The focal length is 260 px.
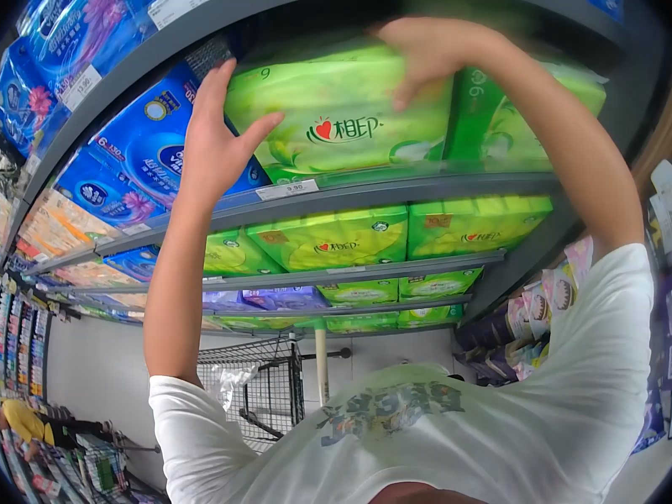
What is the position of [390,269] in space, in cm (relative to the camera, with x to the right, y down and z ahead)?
(15.0, 4.9, 71.0)

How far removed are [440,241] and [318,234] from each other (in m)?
0.27

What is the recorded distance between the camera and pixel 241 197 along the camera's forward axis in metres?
0.41

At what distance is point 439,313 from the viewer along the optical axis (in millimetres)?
1144

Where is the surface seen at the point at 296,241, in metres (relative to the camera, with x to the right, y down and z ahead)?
(-0.083, -0.023, 0.546)

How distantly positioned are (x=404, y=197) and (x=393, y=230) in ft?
0.28

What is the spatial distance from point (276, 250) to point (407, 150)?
1.234 ft

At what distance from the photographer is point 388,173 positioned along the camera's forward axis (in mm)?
371

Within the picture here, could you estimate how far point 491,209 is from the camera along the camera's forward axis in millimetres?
421

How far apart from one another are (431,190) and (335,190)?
167 mm

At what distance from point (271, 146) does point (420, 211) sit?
28.4 centimetres

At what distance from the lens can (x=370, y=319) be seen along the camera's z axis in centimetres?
121.3

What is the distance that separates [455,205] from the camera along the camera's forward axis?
1.440ft

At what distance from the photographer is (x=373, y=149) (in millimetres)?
321

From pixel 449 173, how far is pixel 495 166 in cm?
8.4

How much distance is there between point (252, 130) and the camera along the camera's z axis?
219 mm

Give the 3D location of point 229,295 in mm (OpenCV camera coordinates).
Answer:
(-399, 161, 900)

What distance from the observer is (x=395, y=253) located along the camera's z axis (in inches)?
24.13

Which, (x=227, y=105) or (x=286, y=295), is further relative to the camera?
(x=286, y=295)
